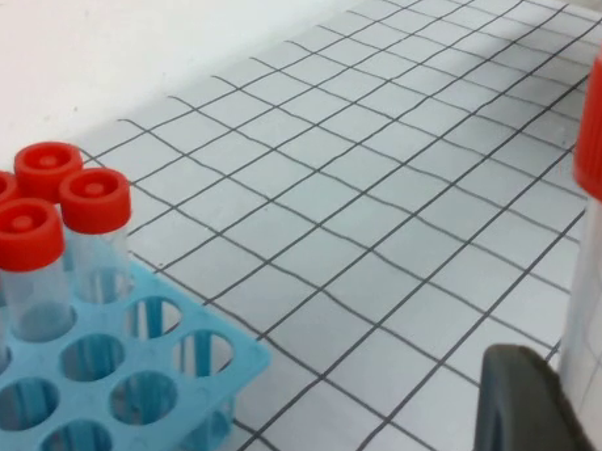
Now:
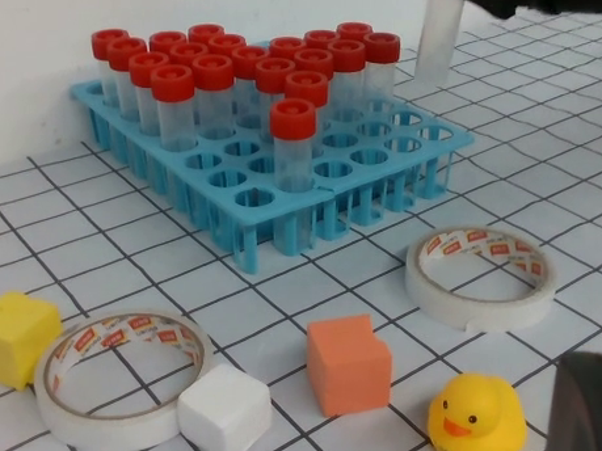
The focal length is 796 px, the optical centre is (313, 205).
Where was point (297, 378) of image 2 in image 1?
out of view
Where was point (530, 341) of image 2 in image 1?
out of view
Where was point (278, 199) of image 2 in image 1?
out of view
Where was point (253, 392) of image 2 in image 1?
out of view
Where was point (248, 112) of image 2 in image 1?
out of view
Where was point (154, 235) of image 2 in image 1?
out of view
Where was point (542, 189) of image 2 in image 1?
[383, 393]
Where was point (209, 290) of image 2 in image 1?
out of view
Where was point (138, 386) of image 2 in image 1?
out of view
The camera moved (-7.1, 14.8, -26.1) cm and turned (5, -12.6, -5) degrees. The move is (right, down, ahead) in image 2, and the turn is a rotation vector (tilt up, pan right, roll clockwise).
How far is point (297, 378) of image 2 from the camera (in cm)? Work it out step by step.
In image 1: out of view, so can't triangulate
Depth by eye ~ 44.3 cm
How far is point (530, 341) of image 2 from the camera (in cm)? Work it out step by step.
In image 1: out of view, so can't triangulate
Depth by eye ~ 47.3 cm
